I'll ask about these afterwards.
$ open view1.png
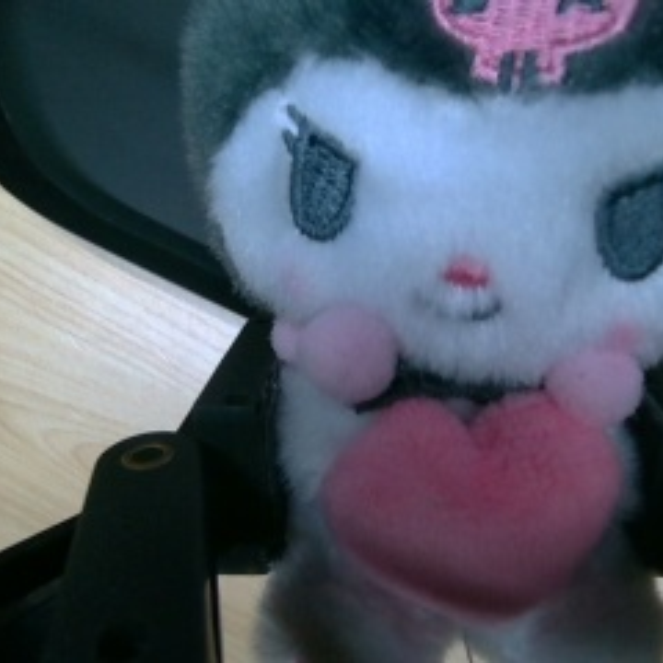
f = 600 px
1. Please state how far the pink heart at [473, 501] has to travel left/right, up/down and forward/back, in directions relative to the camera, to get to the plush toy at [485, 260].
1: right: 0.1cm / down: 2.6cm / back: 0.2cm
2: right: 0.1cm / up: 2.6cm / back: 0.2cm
2
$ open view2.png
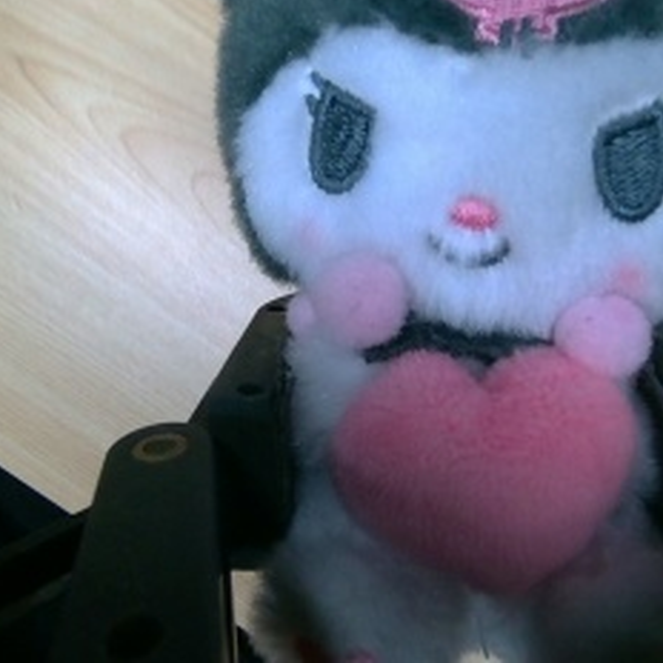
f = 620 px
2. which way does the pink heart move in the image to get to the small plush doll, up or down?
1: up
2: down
1
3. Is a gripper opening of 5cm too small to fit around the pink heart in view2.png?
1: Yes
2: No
2
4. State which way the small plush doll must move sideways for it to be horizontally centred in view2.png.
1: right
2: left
2
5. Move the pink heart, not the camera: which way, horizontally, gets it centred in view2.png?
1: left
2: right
1
